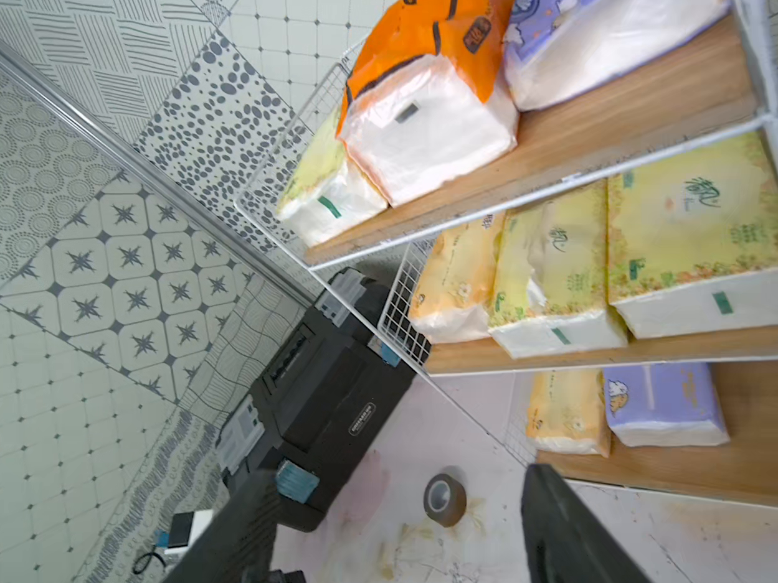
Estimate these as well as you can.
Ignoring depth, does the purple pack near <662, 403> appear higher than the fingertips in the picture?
yes

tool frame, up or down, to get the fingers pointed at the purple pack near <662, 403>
down

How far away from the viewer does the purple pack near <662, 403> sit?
424 mm

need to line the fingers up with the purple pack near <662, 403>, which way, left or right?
right

